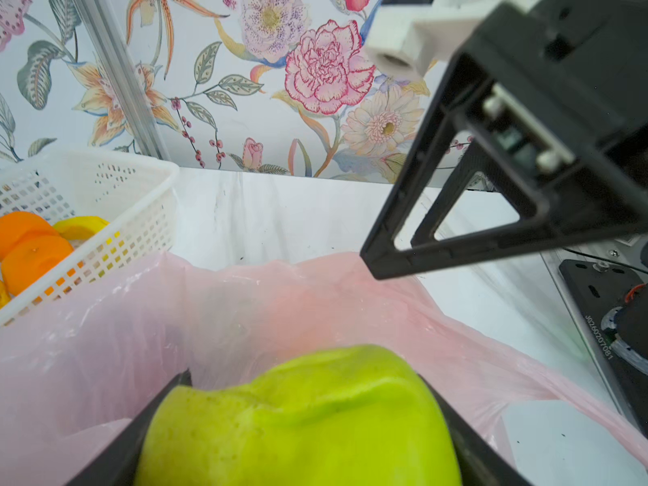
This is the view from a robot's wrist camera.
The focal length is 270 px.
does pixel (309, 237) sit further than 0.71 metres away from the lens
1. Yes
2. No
2.
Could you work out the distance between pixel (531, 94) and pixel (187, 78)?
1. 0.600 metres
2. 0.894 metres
1.
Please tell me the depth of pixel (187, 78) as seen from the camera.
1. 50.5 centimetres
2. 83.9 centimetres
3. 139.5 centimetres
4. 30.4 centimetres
1.
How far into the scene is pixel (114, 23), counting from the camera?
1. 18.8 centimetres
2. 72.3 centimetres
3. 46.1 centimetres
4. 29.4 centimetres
3.
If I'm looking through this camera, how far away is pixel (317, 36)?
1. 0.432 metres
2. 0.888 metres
1.
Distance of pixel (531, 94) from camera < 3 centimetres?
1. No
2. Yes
1.
